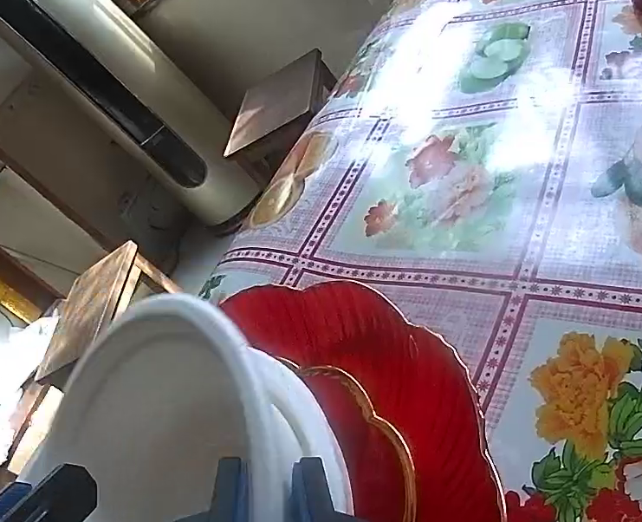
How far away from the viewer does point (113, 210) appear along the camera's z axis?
1.993m

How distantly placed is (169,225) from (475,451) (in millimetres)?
2165

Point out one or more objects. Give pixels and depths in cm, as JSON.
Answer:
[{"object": "smaller red plate", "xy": [359, 424], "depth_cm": 15.1}, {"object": "white bowl", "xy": [160, 424], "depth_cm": 16.7}]

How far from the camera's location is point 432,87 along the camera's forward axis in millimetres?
328

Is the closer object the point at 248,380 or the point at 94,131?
the point at 248,380

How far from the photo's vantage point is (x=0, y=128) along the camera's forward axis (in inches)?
65.22

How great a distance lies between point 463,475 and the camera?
121 mm

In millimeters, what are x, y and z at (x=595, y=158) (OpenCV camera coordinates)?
(124, -49, 215)

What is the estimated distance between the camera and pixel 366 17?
1.498 m

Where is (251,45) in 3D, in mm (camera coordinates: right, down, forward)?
(-225, -767, 1770)

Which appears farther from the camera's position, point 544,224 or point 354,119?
point 354,119

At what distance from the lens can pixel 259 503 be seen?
10.0cm

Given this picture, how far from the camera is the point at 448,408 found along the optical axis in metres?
0.131

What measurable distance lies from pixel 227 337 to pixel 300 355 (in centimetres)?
6.1

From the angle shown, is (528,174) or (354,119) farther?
(354,119)

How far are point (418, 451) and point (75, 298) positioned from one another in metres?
1.310

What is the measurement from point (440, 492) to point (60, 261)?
76.86 inches

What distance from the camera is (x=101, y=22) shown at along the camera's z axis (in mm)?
1542
